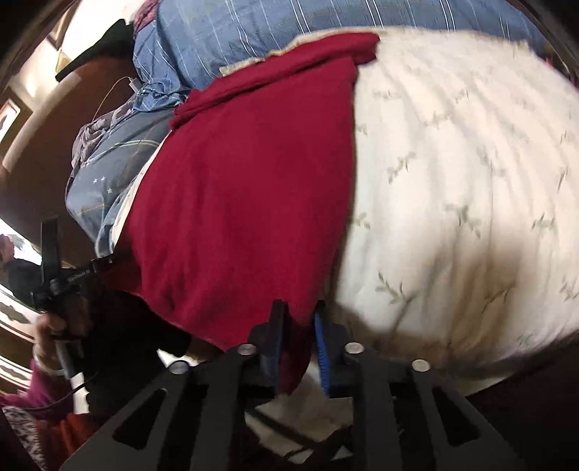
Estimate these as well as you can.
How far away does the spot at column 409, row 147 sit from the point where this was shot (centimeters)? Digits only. 11.6
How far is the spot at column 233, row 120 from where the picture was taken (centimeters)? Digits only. 22.3
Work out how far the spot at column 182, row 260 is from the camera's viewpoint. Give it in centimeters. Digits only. 16.9
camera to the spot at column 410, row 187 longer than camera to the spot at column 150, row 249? Nope.
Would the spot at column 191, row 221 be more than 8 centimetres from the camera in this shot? Yep.
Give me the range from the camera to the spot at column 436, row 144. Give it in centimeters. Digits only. 10.7
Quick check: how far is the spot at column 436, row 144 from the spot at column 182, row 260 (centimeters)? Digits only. 20.6
